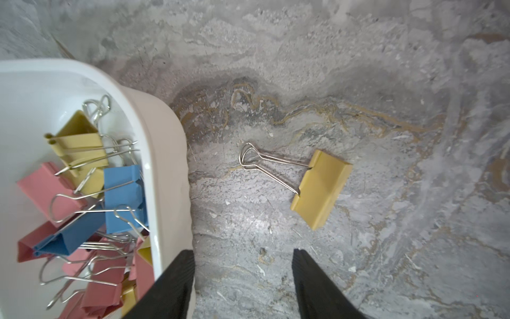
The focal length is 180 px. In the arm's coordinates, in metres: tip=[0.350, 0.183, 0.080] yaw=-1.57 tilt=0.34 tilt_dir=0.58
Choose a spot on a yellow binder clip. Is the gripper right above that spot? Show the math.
Yellow binder clip: pixel (326, 175)
Where the gripper would land: (259, 203)
Error right in the image ≈ 0.050 m
Error up in the image ≈ 0.032 m
Image right, in the arm's axes = (cos(yaw), sin(yaw)) = (cos(-1.57), sin(-1.57)) = (0.001, -1.000)
Image up, in the arm's axes = (-sin(yaw), cos(yaw)) = (1.000, 0.001)
Move = error right × image right + error up × image up = 0.050 × (0.001, -1.000) + 0.032 × (1.000, 0.001) = (0.032, -0.050) m
Target = tip + move = (0.350, 0.183) + (0.032, -0.050) = (0.382, 0.133) m
Distance to move = √(0.032² + (-0.050)²) = 0.059 m
Lined up (within 0.02 m)? 0.059 ≥ 0.02, so no
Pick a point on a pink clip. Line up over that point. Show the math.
Pink clip: pixel (41, 185)
Where the gripper would land: (259, 203)
Error right in the image ≈ -0.184 m
Error up in the image ≈ 0.016 m
Image right, in the arm's axes = (cos(yaw), sin(yaw)) = (cos(-1.57), sin(-1.57)) = (0.001, -1.000)
Image up, in the arm's axes = (-sin(yaw), cos(yaw)) = (1.000, 0.001)
Move = error right × image right + error up × image up = -0.184 × (0.001, -1.000) + 0.016 × (1.000, 0.001) = (0.016, 0.184) m
Target = tip + move = (0.350, 0.183) + (0.016, 0.184) = (0.366, 0.367) m
Distance to move = √(0.016² + 0.184²) = 0.185 m
Lined up already (within 0.02 m)? 0.185 ≥ 0.02, so no
